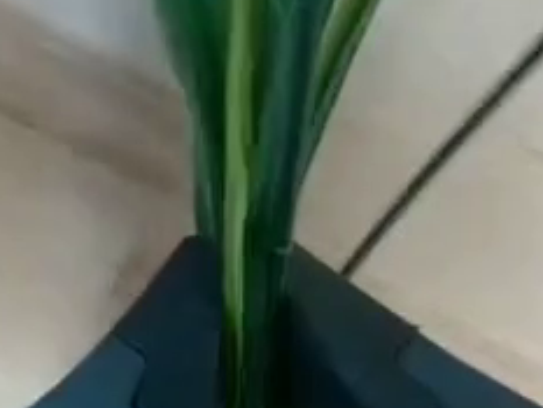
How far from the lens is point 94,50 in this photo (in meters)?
0.119

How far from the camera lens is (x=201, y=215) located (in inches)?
5.01

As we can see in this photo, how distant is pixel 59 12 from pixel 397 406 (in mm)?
83

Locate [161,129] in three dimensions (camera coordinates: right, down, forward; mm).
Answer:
(-18, -12, 123)

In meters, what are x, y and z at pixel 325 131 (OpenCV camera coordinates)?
(0.008, -0.012, 0.126)

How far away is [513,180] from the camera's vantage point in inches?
5.13

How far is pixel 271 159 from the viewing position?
0.103 m

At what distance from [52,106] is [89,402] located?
2.78 inches

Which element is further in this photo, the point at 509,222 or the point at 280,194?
the point at 509,222

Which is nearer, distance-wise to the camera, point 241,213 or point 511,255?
point 241,213

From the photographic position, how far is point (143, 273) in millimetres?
131

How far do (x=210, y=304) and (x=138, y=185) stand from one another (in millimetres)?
47

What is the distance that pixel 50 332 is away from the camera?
5.23 inches

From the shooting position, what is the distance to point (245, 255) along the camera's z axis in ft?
0.340

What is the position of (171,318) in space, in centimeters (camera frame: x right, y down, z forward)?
(-1.0, 1.2, 7.8)

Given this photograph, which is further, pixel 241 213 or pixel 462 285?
pixel 462 285

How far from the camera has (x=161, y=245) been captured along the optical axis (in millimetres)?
130

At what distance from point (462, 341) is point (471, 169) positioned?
3.1 cm

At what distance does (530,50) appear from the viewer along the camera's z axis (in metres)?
0.124

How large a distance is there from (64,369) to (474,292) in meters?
0.073
